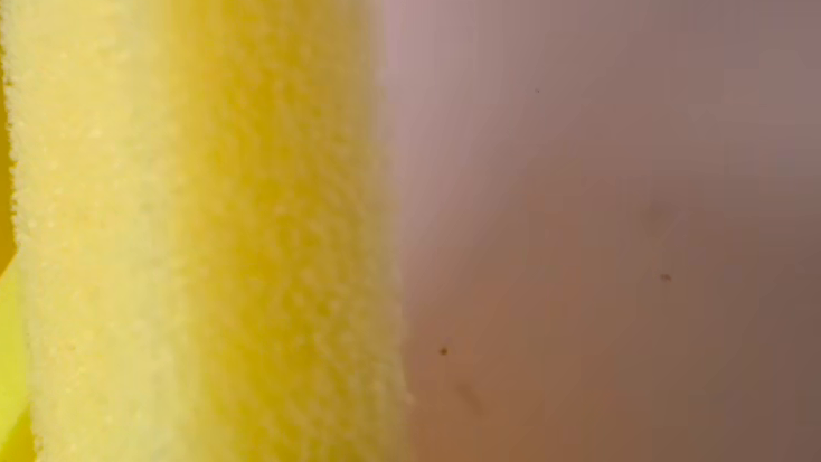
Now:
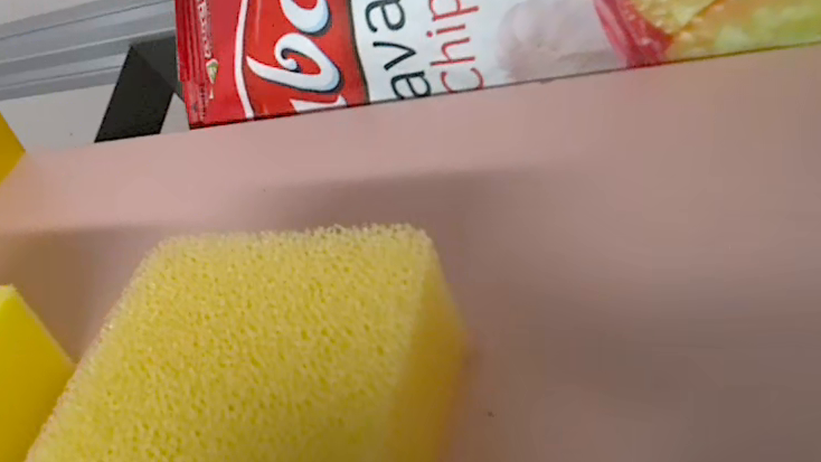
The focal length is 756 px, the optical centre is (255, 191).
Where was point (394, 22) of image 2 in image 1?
out of view
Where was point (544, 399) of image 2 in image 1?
[742, 253]
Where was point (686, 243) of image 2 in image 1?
out of view
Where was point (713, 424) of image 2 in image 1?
out of view
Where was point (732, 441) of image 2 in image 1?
out of view
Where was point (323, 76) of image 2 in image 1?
out of view
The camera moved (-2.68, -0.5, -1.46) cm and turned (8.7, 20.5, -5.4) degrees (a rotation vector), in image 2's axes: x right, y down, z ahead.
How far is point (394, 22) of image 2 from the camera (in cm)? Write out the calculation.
In image 1: out of view, so can't triangulate
Estimated depth ≈ 22.8 cm
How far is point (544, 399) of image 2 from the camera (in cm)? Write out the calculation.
In image 1: (742, 253)
Lens distortion: small, but non-square pixels can throw off triangulation
Estimated depth ≈ 13.9 cm
